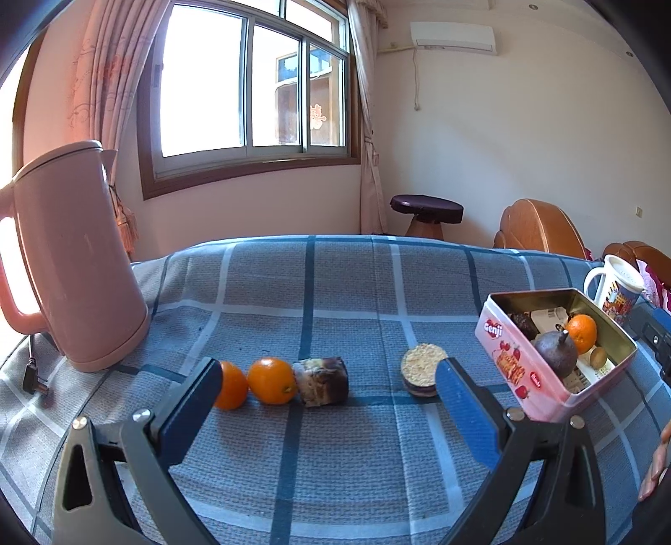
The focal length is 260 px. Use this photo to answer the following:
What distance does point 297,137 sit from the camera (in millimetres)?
1547

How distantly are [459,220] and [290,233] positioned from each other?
130.7cm

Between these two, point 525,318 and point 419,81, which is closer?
point 525,318

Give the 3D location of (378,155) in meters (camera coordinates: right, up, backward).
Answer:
(0.460, 1.211, -2.109)

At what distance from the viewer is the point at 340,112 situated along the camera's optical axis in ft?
5.98

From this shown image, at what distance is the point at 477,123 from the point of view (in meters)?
1.67

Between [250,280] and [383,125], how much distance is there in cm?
247.6

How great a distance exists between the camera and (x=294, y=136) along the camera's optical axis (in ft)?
4.98

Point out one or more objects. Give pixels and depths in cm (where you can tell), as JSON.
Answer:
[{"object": "pink kettle", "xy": [71, 260]}, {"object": "brown cake-like chunk", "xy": [321, 382], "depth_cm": 16.6}, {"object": "pink tin", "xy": [503, 361], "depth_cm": 19.3}, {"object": "dark purple fruit", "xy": [556, 354]}]

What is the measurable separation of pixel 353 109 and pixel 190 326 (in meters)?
2.28

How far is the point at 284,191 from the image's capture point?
1.46m

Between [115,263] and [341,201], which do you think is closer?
[115,263]

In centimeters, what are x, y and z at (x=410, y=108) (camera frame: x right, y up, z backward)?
(78.1, 168.6, -190.0)

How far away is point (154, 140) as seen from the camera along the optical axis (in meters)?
0.72

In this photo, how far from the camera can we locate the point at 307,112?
145.9 cm

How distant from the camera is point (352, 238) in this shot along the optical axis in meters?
0.33

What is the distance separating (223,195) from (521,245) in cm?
167.1

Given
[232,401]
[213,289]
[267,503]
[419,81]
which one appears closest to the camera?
[267,503]
